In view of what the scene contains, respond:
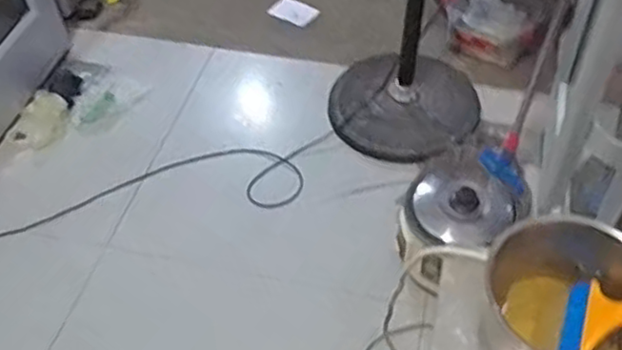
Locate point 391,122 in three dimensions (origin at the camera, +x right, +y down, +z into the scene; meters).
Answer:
(0.229, -0.149, 1.900)

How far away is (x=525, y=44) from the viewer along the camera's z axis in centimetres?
205.1

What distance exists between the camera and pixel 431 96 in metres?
1.948

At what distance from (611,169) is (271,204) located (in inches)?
42.06

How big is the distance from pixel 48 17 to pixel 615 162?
1.768 meters

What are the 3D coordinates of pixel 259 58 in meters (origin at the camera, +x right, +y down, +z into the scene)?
(-0.160, -0.368, 2.144)

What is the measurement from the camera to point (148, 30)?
94.27 inches

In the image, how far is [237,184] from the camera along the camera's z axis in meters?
1.853

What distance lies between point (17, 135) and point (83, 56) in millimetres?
414

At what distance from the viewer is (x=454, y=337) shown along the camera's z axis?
2.243ft

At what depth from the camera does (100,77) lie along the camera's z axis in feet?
6.780

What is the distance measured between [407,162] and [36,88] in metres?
1.134

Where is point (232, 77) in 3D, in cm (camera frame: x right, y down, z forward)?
(-23.3, -29.4, 205.1)

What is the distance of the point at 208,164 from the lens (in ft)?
6.143

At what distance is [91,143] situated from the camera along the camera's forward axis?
1888 millimetres

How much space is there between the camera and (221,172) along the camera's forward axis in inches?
73.57
